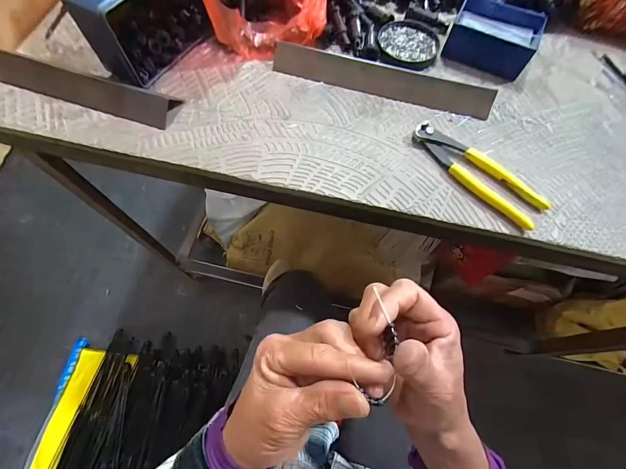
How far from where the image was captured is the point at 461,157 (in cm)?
37.7

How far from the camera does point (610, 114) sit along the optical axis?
429 mm

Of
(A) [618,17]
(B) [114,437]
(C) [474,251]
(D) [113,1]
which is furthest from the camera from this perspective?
(B) [114,437]

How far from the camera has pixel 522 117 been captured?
0.416 metres

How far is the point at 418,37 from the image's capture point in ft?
1.530

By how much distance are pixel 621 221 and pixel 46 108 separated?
2.264 feet

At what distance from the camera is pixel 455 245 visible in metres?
0.753

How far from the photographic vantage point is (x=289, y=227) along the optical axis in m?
1.068

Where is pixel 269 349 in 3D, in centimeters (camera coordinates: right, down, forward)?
(-2.7, 7.3, 20.2)

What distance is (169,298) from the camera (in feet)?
3.585

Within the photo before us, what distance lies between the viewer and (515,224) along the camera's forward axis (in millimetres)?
344

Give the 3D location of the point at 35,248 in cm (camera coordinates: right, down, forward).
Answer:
(-118.5, 6.1, 135.5)

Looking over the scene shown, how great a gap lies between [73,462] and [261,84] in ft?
3.666

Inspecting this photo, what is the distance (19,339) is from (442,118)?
1426mm

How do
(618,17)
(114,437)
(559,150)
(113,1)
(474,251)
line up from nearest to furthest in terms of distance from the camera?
(113,1), (559,150), (618,17), (474,251), (114,437)

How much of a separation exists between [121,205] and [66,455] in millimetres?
843

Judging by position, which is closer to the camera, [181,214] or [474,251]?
[474,251]

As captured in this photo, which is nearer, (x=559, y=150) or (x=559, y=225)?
(x=559, y=225)

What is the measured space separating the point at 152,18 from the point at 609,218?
1.974 ft

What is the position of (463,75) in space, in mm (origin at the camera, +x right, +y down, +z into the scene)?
(213, -226, 450)

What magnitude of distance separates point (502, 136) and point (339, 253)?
704 mm

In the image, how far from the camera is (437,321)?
0.673 ft

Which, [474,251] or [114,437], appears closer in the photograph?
[474,251]
